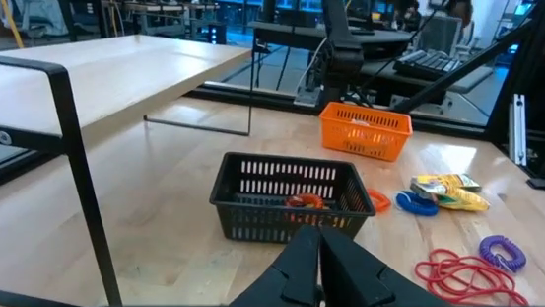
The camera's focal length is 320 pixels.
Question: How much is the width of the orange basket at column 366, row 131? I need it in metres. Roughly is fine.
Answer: 0.14 metres.

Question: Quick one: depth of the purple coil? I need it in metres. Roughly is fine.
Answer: 0.33 metres.

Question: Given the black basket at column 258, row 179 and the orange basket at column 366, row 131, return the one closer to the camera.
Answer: The black basket.

